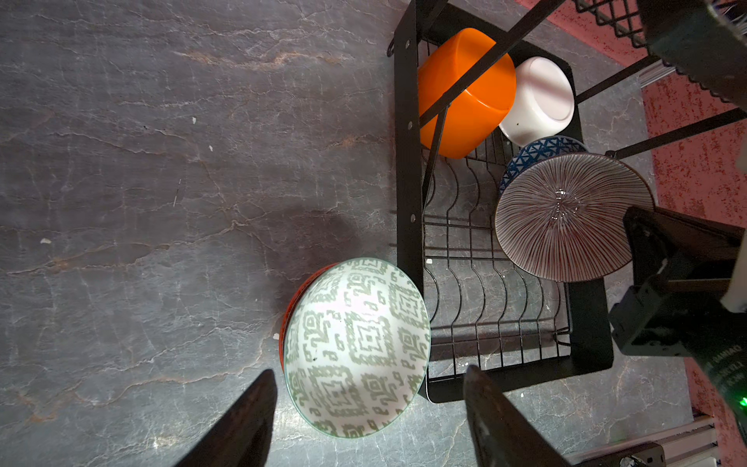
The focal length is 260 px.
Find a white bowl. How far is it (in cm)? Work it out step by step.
Location: (356, 351)
Edges: (284, 347), (429, 347)
Apparent span = 429 − 284 = 145 px
Real span ≈ 11.5 cm
Depth = focal length × real span ÷ apparent span = 260 × 11.5 ÷ 145 = 20.6 cm
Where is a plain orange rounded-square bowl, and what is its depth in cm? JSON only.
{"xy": [481, 107], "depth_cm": 25.9}
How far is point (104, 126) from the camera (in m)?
0.225
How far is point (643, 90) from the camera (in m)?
0.672
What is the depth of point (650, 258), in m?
0.199
